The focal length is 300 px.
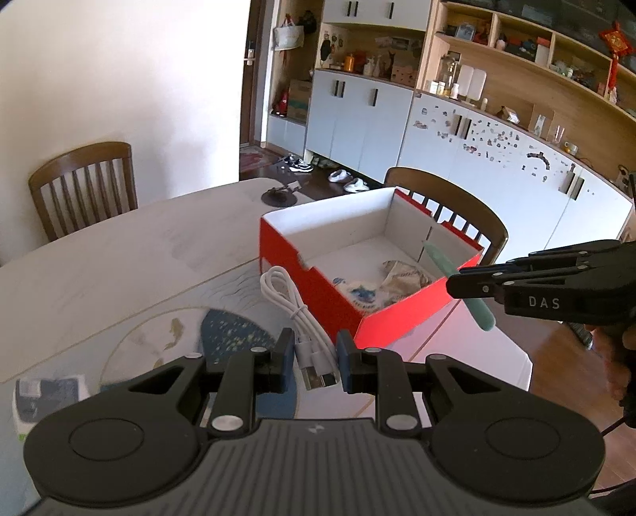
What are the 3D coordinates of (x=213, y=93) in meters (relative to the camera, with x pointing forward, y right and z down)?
(1.099, -0.449, -0.753)

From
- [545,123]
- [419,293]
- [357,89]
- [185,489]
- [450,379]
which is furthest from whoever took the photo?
[357,89]

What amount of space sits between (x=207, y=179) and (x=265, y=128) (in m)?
1.972

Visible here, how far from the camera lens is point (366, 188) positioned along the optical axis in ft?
7.909

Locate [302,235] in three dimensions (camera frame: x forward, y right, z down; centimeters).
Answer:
(46.1, -2.0, -4.4)

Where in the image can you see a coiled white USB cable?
(296, 313)

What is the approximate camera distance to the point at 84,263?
1.360 feet

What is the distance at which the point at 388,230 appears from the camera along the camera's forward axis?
579 millimetres

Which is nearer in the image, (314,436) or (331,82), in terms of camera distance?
(314,436)

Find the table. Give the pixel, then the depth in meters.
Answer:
(119, 254), 0.449 meters

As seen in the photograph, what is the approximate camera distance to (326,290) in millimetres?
313

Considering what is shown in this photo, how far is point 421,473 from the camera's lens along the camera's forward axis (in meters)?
0.043

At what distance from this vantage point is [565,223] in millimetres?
1316

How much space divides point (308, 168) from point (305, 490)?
2.808 metres

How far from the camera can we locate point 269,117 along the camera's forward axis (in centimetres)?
287.6

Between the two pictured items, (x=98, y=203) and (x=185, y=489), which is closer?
(x=185, y=489)

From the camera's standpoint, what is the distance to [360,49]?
2.147 meters

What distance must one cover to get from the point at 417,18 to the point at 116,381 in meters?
2.343

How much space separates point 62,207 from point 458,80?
8.095ft
